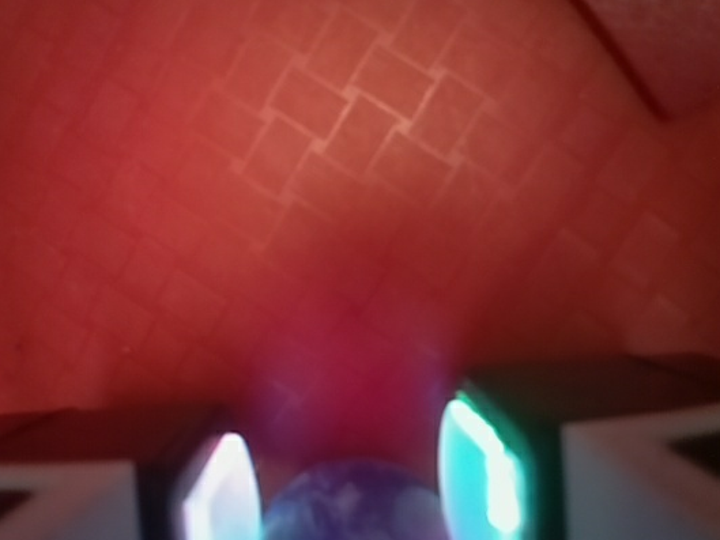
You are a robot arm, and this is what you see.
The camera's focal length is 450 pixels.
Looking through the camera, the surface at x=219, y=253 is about 6.0 cm away.
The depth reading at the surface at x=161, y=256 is 6.0 cm.
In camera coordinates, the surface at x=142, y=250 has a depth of 6.0 cm.
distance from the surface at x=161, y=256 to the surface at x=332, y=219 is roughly 2.4 cm
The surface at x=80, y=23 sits 5.7 cm from the camera.
